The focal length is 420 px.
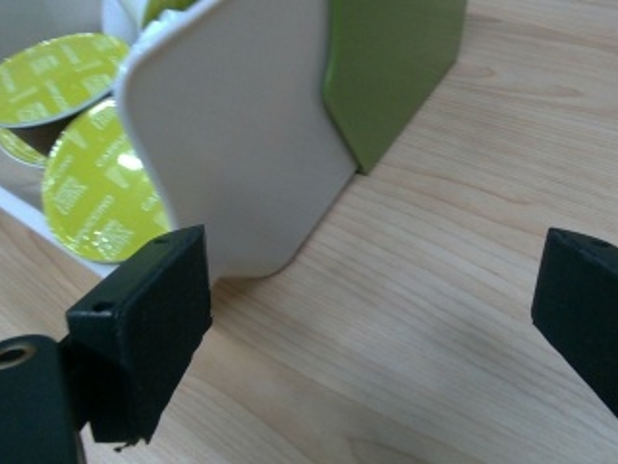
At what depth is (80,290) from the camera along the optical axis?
0.191 meters

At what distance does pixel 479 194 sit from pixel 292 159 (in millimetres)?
99

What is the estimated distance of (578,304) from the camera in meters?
0.073

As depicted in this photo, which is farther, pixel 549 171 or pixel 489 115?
pixel 489 115

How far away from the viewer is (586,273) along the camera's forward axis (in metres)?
0.072

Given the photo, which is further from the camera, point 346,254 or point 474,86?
point 474,86

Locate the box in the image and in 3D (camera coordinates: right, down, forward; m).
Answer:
(230,136), at (-0.021, -0.026, 0.115)

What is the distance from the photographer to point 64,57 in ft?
0.489

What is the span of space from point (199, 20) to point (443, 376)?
0.134m

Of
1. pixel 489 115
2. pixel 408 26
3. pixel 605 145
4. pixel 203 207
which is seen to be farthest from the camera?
pixel 489 115

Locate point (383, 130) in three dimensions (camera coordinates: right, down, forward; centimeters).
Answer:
(3.6, -4.9, 20.3)

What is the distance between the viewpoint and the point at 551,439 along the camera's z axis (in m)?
0.132

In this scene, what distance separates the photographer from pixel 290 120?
5.42 inches

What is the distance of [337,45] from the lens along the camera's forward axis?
5.47 inches

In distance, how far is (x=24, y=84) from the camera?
14.3 cm

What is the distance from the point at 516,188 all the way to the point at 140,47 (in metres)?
0.173

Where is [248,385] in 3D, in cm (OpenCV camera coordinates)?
(-2.2, 5.7, 15.6)

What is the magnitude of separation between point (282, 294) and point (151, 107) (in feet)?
0.343
